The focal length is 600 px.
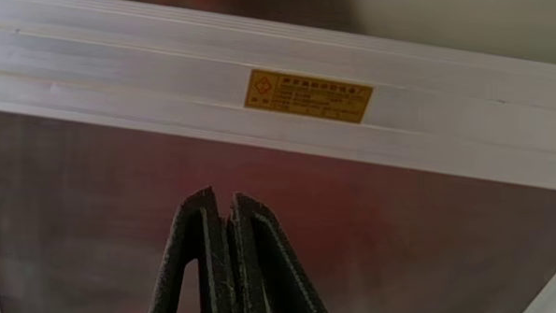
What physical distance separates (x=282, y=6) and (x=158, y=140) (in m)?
0.14

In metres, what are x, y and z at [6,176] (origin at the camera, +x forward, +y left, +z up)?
(0.509, 0.241, -0.015)

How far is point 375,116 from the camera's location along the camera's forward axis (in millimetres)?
472

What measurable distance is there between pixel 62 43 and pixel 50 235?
20.9 centimetres

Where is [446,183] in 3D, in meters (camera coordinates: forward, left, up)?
(0.517, -0.132, -0.023)

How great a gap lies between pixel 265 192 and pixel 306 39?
0.14 m

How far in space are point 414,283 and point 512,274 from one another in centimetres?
8.5

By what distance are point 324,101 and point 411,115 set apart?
6.4 centimetres

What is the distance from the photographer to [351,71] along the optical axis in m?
0.45

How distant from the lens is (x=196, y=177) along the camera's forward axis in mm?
513

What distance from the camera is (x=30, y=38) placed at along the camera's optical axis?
43.0cm

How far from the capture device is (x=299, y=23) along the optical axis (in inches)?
17.10

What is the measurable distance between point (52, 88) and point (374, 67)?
23.8cm

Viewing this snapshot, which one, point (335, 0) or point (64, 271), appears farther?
point (64, 271)

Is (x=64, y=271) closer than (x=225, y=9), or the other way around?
(x=225, y=9)

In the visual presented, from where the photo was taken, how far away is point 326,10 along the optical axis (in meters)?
0.43

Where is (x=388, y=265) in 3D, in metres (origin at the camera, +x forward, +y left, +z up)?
(0.577, -0.099, -0.102)

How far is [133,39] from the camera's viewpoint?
0.44m

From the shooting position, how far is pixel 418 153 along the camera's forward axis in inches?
19.43

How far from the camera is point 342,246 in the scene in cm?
56.1
